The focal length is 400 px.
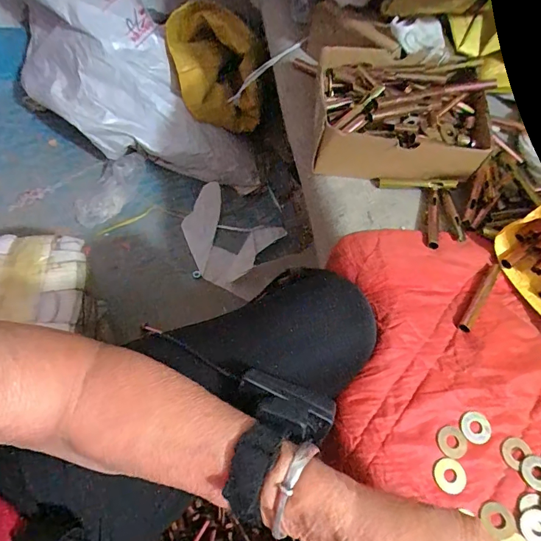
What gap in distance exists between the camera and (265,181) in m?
1.026

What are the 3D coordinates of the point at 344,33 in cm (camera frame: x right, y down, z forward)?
(10.0, -32.1, 54.7)

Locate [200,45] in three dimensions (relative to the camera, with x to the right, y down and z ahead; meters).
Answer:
(-0.176, -0.561, 1.010)

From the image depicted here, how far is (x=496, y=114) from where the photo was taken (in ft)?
1.799

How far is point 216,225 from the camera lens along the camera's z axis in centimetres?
97.6

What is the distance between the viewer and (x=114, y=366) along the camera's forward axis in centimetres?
27.9

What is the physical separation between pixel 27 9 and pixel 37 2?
82 millimetres

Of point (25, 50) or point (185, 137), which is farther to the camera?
point (25, 50)

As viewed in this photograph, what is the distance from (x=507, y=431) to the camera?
338 millimetres

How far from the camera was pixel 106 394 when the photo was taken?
0.267m

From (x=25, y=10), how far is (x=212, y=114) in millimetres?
429

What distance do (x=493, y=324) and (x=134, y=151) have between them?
2.739 feet

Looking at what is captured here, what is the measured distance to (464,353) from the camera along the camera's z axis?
0.369m

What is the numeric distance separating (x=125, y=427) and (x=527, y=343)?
0.354m

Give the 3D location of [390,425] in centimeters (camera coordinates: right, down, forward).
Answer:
(9.9, 12.8, 33.4)

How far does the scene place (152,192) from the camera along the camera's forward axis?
3.251ft

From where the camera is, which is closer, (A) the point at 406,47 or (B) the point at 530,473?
(B) the point at 530,473

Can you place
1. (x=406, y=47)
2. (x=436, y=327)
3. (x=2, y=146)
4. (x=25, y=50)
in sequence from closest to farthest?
(x=436, y=327) < (x=406, y=47) < (x=25, y=50) < (x=2, y=146)

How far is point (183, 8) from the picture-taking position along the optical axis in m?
0.939

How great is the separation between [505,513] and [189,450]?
0.249m

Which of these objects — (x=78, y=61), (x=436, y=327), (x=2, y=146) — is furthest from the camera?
(x=2, y=146)

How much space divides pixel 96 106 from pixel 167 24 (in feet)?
0.892
